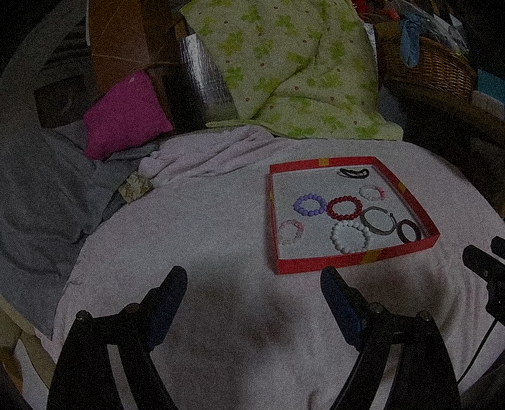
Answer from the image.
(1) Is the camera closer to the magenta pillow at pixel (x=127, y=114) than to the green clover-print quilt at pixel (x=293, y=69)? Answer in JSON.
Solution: {"value": true}
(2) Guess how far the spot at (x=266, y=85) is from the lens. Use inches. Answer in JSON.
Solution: {"value_in": 27.8}
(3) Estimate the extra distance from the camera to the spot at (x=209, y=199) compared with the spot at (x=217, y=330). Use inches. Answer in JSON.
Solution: {"value_in": 8.7}
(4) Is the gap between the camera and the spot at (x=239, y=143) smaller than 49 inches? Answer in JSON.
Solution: {"value": true}
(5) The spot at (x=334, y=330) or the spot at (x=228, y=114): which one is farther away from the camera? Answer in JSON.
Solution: {"value": "spot at (x=228, y=114)"}
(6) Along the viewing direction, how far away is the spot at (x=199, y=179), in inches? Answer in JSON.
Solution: {"value_in": 20.7}
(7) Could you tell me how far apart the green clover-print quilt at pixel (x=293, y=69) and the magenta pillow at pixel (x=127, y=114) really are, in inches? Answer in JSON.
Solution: {"value_in": 28.7}
